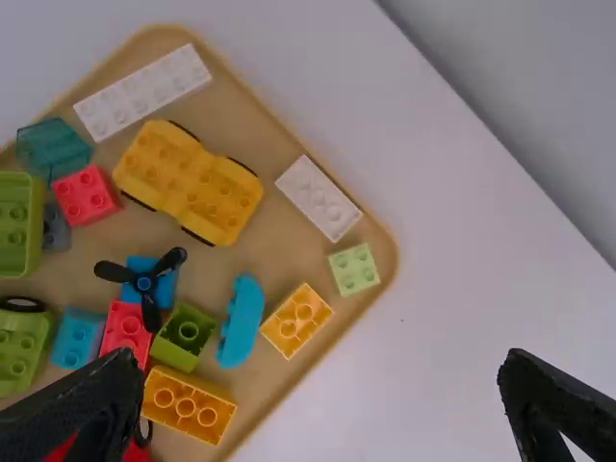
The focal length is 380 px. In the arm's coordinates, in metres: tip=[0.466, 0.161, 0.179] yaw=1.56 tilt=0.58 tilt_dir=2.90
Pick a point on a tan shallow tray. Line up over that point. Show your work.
Tan shallow tray: pixel (280, 236)
Going straight down, the gripper lands at: (281, 309)
Error right in the picture ~ 0.000 m
Error up in the picture ~ 0.055 m
Picture right, in the arm's axes = (cos(yaw), sin(yaw)) = (cos(1.56), sin(1.56)) = (0.011, 1.000)
Picture up, in the arm's axes = (-sin(yaw), cos(yaw)) = (-1.000, 0.011)
Move = error right * picture right + error up * picture up = 0.000 * (0.011, 1.000) + 0.055 * (-1.000, 0.011) = (-0.055, 0.001) m
Goal = tip + move = (0.466, 0.161) + (-0.055, 0.001) = (0.411, 0.162) m
Length of the move = sqrt((-0.055)**2 + 0.001**2) = 0.055 m
Already lined up (within 0.02 m)? 0.055 >= 0.02, so no
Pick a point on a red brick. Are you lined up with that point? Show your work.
Red brick: pixel (87, 193)
Going straight down, the gripper lands at: (281, 309)
Error right in the picture ~ -0.134 m
Error up in the picture ~ 0.081 m
Picture right, in the arm's axes = (cos(yaw), sin(yaw)) = (cos(1.56), sin(1.56)) = (0.011, 1.000)
Picture up, in the arm's axes = (-sin(yaw), cos(yaw)) = (-1.000, 0.011)
Move = error right * picture right + error up * picture up = -0.134 * (0.011, 1.000) + 0.081 * (-1.000, 0.011) = (-0.082, -0.133) m
Goal = tip + move = (0.466, 0.161) + (-0.082, -0.133) = (0.384, 0.028) m
Length of the move = sqrt((-0.082)**2 + (-0.133)**2) = 0.156 m
Lined up (within 0.02 m)? 0.156 >= 0.02, so no
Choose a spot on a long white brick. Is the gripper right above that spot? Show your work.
Long white brick: pixel (142, 92)
Going straight down, the gripper lands at: (281, 309)
Error right in the picture ~ -0.103 m
Error up in the picture ~ 0.158 m
Picture right, in the arm's axes = (cos(yaw), sin(yaw)) = (cos(1.56), sin(1.56)) = (0.011, 1.000)
Picture up, in the arm's axes = (-sin(yaw), cos(yaw)) = (-1.000, 0.011)
Move = error right * picture right + error up * picture up = -0.103 * (0.011, 1.000) + 0.158 * (-1.000, 0.011) = (-0.159, -0.101) m
Goal = tip + move = (0.466, 0.161) + (-0.159, -0.101) = (0.307, 0.060) m
Length of the move = sqrt((-0.159)**2 + (-0.101)**2) = 0.188 m
Lined up (within 0.02 m)? 0.188 >= 0.02, so no
